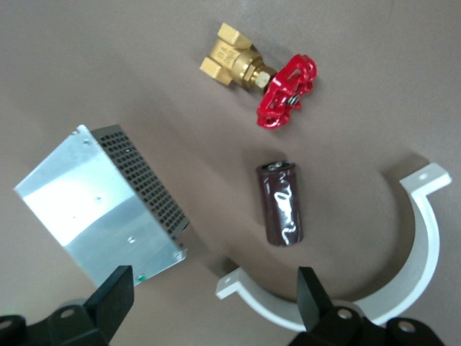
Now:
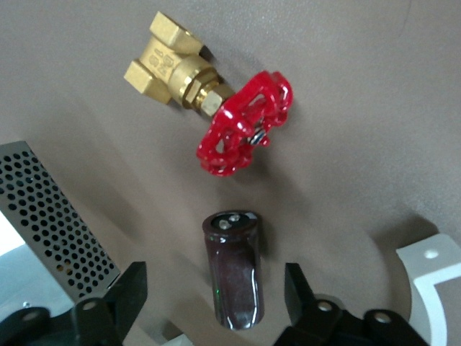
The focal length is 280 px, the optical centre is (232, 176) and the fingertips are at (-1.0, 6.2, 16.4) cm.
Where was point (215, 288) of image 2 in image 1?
[268, 214]
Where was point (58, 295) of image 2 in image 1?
[156, 229]
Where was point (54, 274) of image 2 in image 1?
[151, 213]
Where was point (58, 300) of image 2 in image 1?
[156, 233]
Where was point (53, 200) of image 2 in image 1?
[141, 165]
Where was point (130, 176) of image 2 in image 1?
[197, 142]
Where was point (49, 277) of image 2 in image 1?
[148, 215]
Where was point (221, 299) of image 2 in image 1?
[273, 221]
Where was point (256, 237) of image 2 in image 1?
[296, 175]
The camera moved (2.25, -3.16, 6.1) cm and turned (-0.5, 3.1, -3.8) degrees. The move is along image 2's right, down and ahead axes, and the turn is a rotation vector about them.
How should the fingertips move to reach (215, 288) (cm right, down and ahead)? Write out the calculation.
Match in image 1: (268, 214)
Lens distortion: small
Without the rotation = (268, 214) rotated by (0.5, -3.1, 3.8) degrees = (250, 213)
Disparity in y = 213 - 288 = -75 px
Pixels from centre = 213 - 176 = 37 px
Depth = (focal length × move down - pixels from centre × move ahead) / disparity = (280 × (-3.16) - 37 × 6.1) / (-75) = (-884.8 - 225.7) / (-75) = -1110.5 / (-75) = 14.8 cm
Right of the camera = (x - centre x) × depth / focal length = (215 - 232) × 14.8 / 280 = -0.9 cm
Down from the camera = (y - centre y) × depth / focal length = (288 - 176) × 14.8 / 280 = 5.9 cm
From the fingertips = (right, down, depth) - fingertips = (-0.9, 5.9, 14.8) - (-1.0, 6.2, 16.4) = (0.1, -0.3, -1.6) cm
Between the fingers? yes
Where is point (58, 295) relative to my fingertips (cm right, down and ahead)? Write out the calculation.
Match in image 1: (156, 229)
Lens distortion: small
Without the rotation = (156, 229) rotated by (0.5, -3.1, 3.8) degrees = (136, 222)
Disparity in x = 136 - 58 = 78 px
Pixels from centre = 136 - 232 = -96 px
Depth = (focal length × move right - pixels from centre × move ahead) / disparity = (280 × 2.25 - (-96) × 6.1) / 78 = (630 - (-585.6)) / 78 = 1215.6 / 78 = 15.6 cm
Right of the camera ≈ -9.8 cm
Down from the camera ≈ 6.8 cm
From the fingertips = (right, down, depth) - fingertips = (-9.8, 6.8, 15.6) - (-1.0, 6.2, 16.4) = (-8.8, 0.6, -0.8) cm
Between the fingers? no
